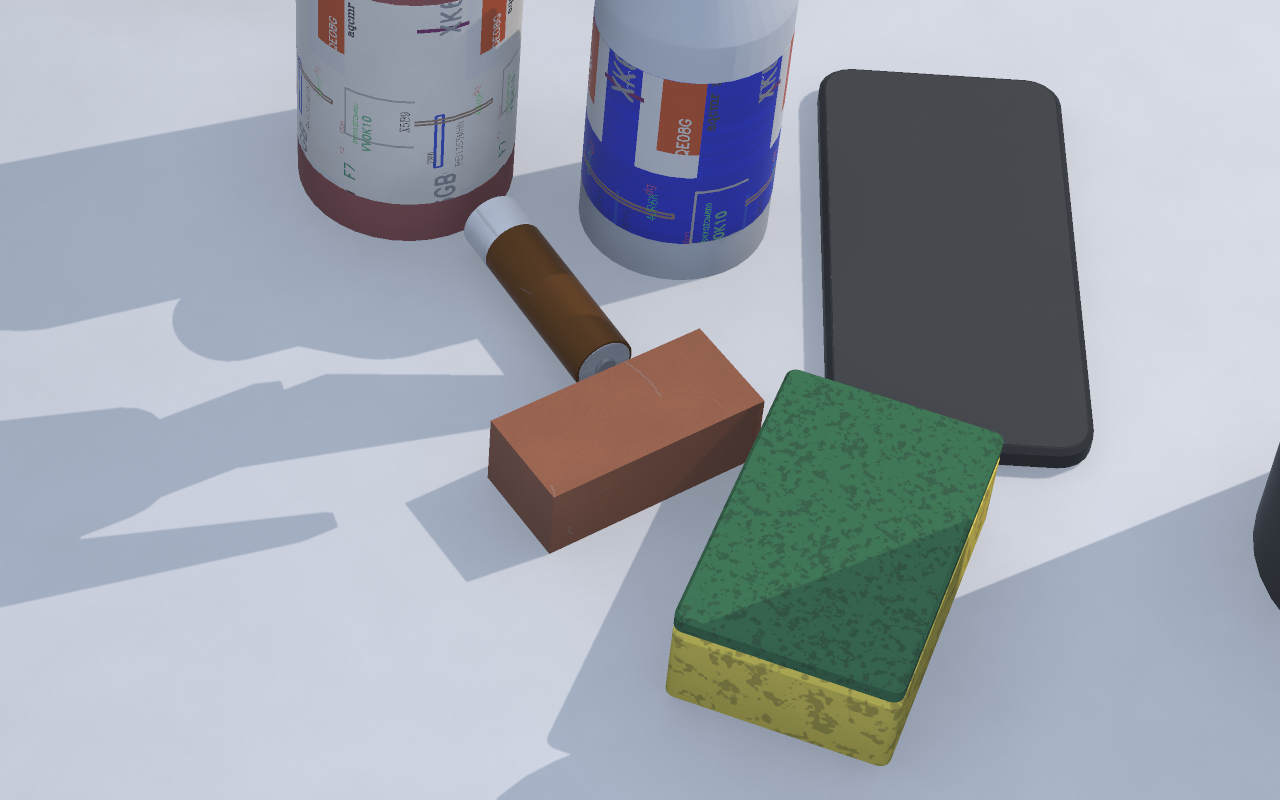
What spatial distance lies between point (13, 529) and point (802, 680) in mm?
217

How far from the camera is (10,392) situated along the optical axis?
901 mm

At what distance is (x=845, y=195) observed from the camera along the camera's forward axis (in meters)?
0.965

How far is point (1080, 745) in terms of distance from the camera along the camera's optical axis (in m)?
0.845

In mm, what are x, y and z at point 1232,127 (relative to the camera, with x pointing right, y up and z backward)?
(184, 85, -1009)

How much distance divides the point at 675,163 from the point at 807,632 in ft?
0.523

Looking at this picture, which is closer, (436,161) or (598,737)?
(598,737)

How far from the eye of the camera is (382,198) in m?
0.938

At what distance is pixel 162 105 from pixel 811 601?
28.1 cm

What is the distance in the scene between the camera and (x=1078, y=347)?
3.049ft

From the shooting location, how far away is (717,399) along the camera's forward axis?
88.5 cm

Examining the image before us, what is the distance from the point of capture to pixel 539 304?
3.008ft

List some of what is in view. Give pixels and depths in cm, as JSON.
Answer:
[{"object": "battery", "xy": [545, 289], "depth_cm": 91.7}, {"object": "block", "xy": [623, 439], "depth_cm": 87.3}]

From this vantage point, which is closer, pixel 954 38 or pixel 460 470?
pixel 460 470

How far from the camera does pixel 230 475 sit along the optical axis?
34.88 inches

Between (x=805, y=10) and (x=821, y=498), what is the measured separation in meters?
0.236

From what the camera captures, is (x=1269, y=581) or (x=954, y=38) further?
(x=954, y=38)

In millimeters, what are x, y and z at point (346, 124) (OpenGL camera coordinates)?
(-83, 78, -922)
